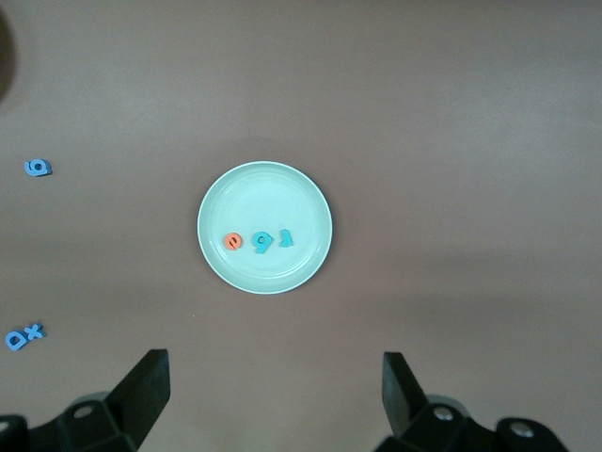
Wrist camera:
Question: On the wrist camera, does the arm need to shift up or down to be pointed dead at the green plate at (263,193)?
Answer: up

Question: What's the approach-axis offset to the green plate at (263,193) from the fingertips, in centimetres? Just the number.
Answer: 39.6

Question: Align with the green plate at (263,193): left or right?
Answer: left

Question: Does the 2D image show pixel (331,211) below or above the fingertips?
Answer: above

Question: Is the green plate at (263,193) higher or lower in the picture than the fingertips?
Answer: higher

